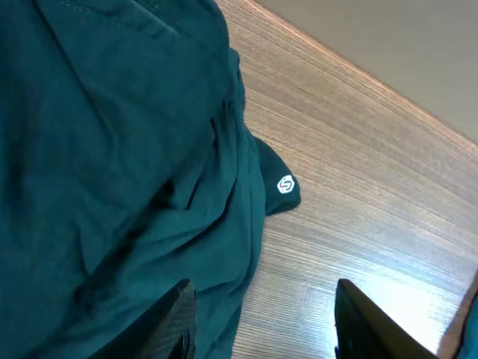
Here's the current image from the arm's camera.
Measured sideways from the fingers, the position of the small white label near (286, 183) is 0.018 m right.
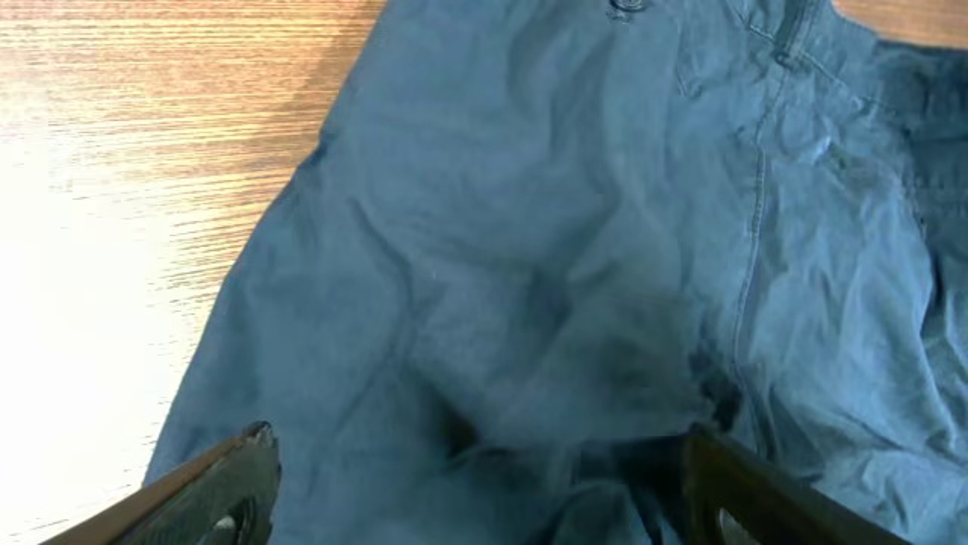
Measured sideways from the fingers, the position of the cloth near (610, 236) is 0.059 m right.
